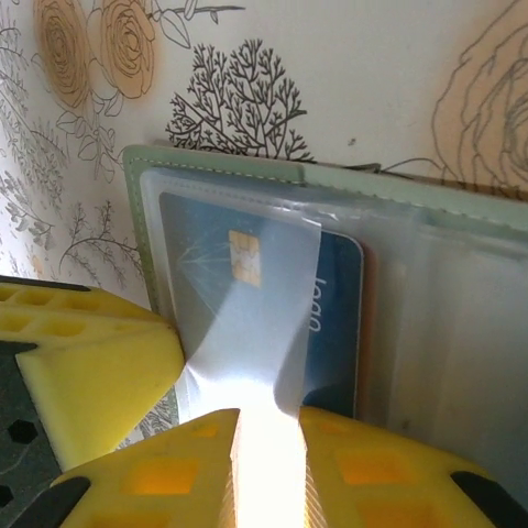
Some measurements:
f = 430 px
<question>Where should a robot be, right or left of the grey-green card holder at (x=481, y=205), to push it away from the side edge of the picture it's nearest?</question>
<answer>Right</answer>
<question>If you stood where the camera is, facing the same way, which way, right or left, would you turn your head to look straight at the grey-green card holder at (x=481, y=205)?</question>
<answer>Right</answer>
